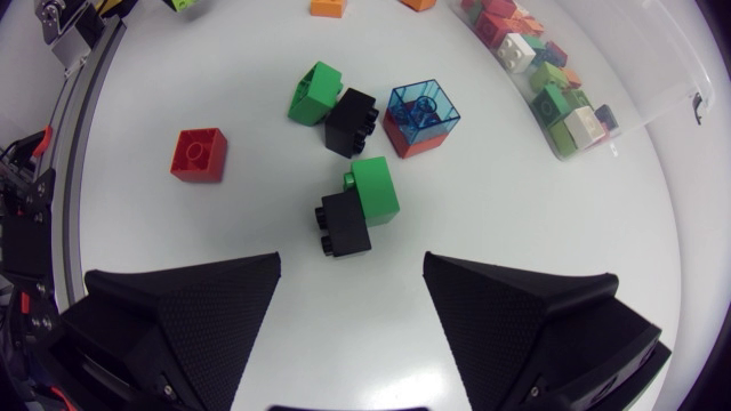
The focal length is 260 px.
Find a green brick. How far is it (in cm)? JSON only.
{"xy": [316, 93], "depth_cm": 15.0}
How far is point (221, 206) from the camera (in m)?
0.16
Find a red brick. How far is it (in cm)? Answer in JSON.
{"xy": [197, 154], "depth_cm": 15.2}
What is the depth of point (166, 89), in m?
0.18
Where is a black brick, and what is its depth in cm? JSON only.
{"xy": [350, 120], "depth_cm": 14.7}
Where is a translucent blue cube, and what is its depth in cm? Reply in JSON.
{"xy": [423, 114], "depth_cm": 14.4}
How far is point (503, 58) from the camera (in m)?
0.21
